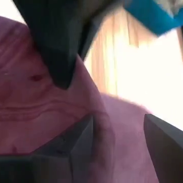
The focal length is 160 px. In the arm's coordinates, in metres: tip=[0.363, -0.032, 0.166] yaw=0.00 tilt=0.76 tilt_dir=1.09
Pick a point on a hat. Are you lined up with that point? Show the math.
Hat: at (4, 101)
Going straight down, the gripper lands at: (68, 133)
Offset right in the image ≈ -0.076 m
Offset up in the image ≈ 0.016 m
Image right, in the arm's axes = (cos(yaw), sin(yaw)) = (cos(0.00), sin(0.00)) = (1.000, 0.000)
Image up, in the arm's axes = (-sin(yaw), cos(yaw)) = (0.000, 1.000)
Move = offset right * image right + offset up * image up = -0.076 * (1.000, 0.000) + 0.016 * (0.000, 1.000) = (-0.076, 0.016) m
Target = tip + move = (0.363, -0.032) + (-0.076, 0.016) = (0.287, -0.016) m
Length of the move = sqrt((-0.076)^2 + 0.016^2) = 0.078 m
Lined up (within 0.02 m)? 0.078 >= 0.02, so no
